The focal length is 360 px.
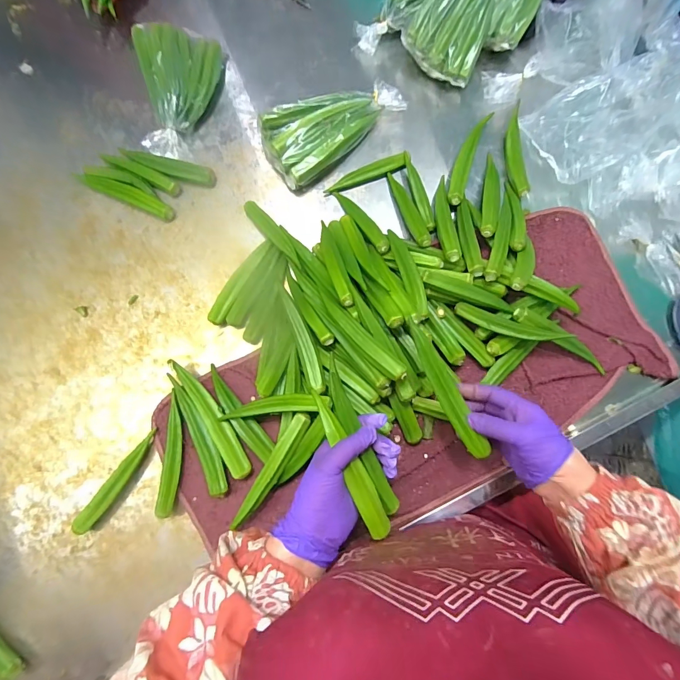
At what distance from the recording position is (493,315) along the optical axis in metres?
0.45

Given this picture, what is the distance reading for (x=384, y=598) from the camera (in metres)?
0.22

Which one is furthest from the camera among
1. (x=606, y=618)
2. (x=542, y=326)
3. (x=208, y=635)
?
(x=542, y=326)

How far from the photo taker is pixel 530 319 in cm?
43.7

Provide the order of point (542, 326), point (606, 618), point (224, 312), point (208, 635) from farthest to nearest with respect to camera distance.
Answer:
point (224, 312)
point (542, 326)
point (208, 635)
point (606, 618)

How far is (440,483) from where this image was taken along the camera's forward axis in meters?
0.45

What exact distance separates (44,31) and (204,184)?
0.41 metres

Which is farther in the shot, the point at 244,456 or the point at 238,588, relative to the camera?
the point at 244,456

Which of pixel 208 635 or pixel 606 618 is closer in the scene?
pixel 606 618

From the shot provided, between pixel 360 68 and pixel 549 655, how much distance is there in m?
0.74

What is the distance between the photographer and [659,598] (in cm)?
26.8

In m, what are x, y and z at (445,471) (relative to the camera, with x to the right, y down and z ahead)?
(0.132, 0.164, 0.454)

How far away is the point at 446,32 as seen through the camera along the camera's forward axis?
511mm

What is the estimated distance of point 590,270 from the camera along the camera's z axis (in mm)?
496

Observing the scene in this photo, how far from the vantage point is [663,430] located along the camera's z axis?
1.846 ft

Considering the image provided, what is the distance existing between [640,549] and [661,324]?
13.90 inches

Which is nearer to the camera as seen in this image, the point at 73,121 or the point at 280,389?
the point at 280,389

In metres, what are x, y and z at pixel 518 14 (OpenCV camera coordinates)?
(0.258, -0.472, 0.514)

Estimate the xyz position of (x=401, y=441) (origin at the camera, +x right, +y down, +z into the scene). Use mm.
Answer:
(78, 128, 462)

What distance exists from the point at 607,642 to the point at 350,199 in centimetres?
51.6

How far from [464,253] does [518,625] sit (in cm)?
39.7

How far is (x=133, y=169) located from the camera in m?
0.54

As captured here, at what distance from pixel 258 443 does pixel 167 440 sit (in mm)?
116
